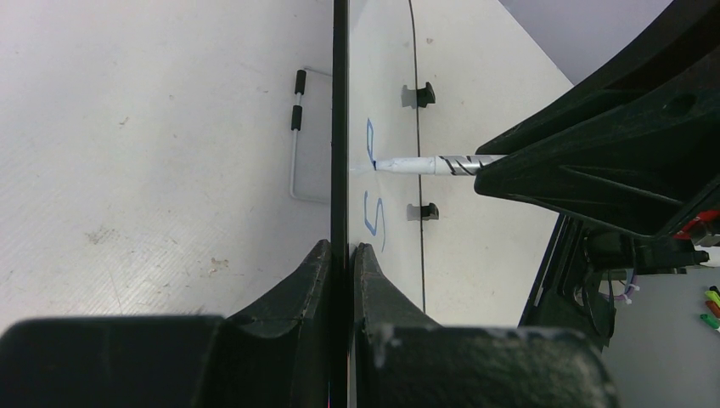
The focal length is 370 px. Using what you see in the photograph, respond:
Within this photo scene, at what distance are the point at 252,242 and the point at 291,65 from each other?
20.2 cm

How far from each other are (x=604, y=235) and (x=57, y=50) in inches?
26.62

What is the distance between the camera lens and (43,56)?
0.309 m

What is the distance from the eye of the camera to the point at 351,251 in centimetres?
13.3

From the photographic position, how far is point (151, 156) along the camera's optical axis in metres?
0.331

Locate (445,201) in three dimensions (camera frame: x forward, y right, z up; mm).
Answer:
(465, 111, 10)

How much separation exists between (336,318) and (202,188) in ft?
0.901

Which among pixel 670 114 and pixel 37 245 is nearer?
pixel 670 114

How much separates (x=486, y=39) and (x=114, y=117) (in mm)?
506

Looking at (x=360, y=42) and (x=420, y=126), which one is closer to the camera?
(x=360, y=42)

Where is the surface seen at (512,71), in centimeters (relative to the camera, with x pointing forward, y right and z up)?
(57.0, 24.2, 21.4)

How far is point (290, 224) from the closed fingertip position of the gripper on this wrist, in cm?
23.4

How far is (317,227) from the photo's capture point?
0.387m

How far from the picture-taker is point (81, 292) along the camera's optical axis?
11.46 inches

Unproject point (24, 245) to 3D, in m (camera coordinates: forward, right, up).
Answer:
(0.281, -0.259, -0.028)

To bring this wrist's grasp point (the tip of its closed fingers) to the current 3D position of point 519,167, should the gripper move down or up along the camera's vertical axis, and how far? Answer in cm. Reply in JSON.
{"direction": "up", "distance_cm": 3.5}

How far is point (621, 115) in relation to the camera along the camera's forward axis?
0.135 m

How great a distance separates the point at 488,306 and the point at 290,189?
0.947 feet

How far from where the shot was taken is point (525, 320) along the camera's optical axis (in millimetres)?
489

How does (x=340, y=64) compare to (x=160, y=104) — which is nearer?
(x=340, y=64)

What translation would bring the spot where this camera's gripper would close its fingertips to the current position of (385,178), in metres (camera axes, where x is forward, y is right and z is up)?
(0.063, 0.021, 0.034)

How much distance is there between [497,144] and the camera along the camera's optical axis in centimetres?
17.3

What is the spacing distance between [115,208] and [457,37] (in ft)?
1.586

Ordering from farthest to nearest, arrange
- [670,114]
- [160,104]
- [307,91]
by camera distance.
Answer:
[307,91], [160,104], [670,114]

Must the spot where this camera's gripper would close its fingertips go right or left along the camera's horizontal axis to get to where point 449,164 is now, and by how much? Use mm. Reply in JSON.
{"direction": "right", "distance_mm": 49}

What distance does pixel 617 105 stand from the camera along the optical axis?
0.485 ft

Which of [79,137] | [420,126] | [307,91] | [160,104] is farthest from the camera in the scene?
[420,126]
